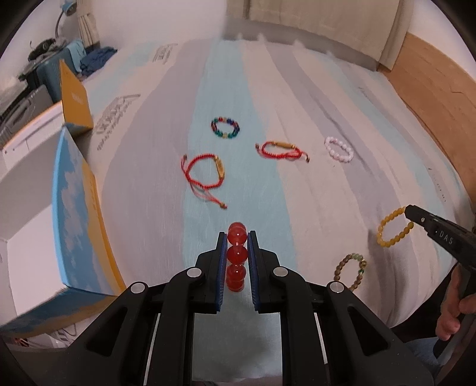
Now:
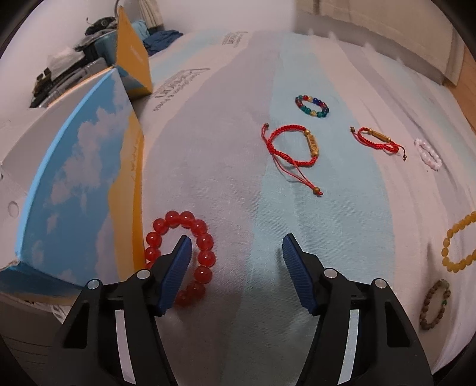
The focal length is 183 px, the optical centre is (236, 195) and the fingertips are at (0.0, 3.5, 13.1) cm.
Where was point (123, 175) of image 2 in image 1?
[91, 217]
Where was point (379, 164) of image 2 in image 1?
[279, 173]
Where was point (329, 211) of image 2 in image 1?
[234, 218]
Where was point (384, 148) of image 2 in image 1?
[286, 157]
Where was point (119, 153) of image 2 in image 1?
[84, 201]
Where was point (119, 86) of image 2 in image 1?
[71, 142]
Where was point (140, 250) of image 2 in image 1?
[116, 268]
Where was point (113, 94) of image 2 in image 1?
[69, 153]
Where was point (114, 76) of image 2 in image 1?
[66, 136]
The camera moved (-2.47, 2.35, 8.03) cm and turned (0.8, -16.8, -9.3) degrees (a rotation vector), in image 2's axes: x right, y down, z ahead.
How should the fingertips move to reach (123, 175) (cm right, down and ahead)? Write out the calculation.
Same point in image 1: (91, 217)
Lens distortion: too large to triangulate
Depth ≈ 14.6 cm
Right of the camera ≈ -10.6 cm
Down from the camera ≈ -1.8 cm
Offset = (right, down, depth) - fingertips = (-10.6, -1.8, 14.6) - (0.0, 3.5, 13.1) = (-10.6, -5.3, 1.5) cm
Between the fingers? no
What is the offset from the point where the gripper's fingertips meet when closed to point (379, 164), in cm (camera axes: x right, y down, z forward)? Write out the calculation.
Same point in image 1: (279, 173)
Lens distortion: too large to triangulate
Depth ≈ 17.6 cm
Right of the camera ≈ 17.8 cm
Down from the camera ≈ -3.8 cm
Offset = (right, down, depth) - fingertips = (17.8, -3.8, 17.6) - (0.0, 3.5, 13.1) = (17.8, -7.3, 4.5) cm
Between the fingers? no
